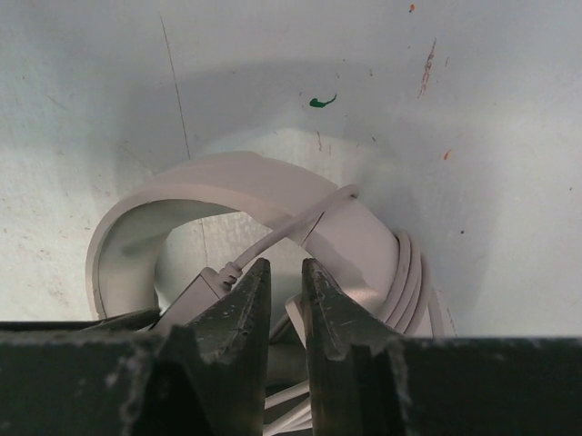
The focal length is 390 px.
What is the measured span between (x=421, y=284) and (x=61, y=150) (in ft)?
0.644

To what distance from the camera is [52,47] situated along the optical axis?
0.183 m

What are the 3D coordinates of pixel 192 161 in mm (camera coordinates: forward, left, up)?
(185, 47, 27)

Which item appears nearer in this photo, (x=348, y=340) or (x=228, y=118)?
(x=348, y=340)

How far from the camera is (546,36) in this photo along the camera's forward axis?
0.498ft

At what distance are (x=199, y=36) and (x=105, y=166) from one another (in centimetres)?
9.0

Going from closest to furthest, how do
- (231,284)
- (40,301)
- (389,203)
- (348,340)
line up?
(348,340)
(231,284)
(389,203)
(40,301)

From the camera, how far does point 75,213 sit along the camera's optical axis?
0.233 metres

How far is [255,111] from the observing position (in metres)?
0.184

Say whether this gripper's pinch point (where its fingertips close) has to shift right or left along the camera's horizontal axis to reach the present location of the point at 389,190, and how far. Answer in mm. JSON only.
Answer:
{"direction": "right", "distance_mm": 51}

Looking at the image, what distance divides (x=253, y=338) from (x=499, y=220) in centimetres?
16.0

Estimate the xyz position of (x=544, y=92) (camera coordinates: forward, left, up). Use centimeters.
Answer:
(16.2, -10.5, 5.2)

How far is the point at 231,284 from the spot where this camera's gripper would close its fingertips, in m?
0.022

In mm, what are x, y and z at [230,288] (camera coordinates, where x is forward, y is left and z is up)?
(140, 22, -25)

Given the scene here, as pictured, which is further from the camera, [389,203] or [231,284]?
[389,203]

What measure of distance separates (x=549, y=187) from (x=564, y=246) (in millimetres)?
36

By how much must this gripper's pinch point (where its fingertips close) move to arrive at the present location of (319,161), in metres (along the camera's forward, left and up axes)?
(0.043, -0.016, 0.046)

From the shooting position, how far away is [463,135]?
0.577 feet

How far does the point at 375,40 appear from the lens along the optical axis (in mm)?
161

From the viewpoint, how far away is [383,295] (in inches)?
5.61

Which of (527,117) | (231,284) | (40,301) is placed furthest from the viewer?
(40,301)

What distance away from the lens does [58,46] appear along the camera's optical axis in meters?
0.182

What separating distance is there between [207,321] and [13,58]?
7.30 inches

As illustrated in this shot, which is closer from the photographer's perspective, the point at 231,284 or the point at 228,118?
the point at 231,284

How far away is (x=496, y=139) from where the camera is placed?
17.5cm

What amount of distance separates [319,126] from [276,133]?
21 millimetres

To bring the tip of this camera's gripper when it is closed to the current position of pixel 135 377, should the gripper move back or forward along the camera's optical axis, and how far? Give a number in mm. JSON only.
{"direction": "back", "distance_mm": 117}
